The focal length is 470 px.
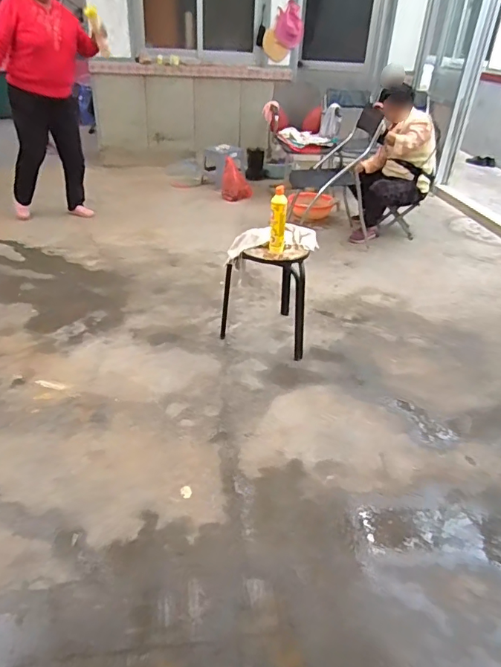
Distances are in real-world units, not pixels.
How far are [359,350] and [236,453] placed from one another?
2.739ft

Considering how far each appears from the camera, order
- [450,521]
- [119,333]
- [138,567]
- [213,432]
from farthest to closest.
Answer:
1. [119,333]
2. [213,432]
3. [450,521]
4. [138,567]

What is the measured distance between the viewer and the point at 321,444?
5.234 feet

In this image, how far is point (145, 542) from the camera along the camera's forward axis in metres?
1.271

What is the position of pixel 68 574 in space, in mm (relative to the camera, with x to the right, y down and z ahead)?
(-456, 605, 1190)

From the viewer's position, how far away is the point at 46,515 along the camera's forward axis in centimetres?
132.9

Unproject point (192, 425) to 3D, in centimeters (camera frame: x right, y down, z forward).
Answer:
(-20.6, 32.7, 167.7)

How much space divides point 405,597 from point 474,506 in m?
0.419

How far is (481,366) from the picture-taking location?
6.726ft

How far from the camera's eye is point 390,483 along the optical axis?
1.475 m

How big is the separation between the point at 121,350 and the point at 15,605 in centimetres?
105.7

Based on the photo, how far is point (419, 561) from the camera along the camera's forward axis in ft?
4.092

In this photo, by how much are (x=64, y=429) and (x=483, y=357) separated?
5.746 feet

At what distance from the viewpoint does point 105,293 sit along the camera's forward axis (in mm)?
2487

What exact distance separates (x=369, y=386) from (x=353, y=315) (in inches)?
20.15

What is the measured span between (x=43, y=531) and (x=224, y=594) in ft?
1.720

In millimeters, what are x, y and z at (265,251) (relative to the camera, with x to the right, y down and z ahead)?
(59, -320, 1845)

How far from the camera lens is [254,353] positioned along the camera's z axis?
2.045 meters

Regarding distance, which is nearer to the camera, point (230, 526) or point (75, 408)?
point (230, 526)

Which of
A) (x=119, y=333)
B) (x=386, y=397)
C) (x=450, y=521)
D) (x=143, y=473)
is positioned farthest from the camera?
(x=119, y=333)

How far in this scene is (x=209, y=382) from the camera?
6.092 ft

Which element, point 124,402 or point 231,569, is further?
point 124,402
